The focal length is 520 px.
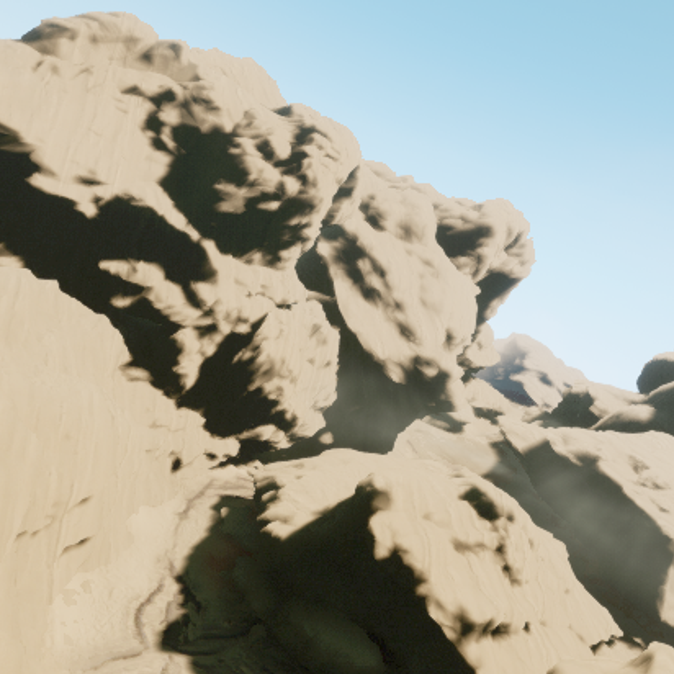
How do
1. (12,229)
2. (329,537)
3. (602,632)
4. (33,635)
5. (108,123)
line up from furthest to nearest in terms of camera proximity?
(108,123), (12,229), (602,632), (329,537), (33,635)

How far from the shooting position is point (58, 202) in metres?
48.9

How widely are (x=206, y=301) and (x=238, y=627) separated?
28491 mm

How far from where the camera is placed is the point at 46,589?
29.8 metres

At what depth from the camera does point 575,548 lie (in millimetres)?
64293

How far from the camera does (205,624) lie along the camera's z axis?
32.7 m

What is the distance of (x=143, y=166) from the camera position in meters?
53.9

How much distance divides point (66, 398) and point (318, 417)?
3469cm

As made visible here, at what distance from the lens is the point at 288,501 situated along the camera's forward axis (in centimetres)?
3882

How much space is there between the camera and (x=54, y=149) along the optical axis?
48.0 metres

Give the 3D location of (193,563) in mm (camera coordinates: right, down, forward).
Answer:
(-9731, 15840, 38390)

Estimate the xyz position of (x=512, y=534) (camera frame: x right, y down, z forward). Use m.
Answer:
(11.84, 13.15, 33.79)

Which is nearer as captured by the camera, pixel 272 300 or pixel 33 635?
pixel 33 635

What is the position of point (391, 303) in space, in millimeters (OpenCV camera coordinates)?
(8176, -4838, 74480)

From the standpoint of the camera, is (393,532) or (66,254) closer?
(393,532)

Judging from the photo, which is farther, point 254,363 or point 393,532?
point 254,363

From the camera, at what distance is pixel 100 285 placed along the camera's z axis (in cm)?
5120

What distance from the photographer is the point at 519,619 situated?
31234mm

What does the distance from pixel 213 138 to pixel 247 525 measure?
3919cm

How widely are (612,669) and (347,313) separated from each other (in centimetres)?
5310

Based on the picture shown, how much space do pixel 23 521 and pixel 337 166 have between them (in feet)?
143

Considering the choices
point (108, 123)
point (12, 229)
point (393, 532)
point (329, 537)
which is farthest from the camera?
point (108, 123)

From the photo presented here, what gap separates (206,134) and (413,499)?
43.3m
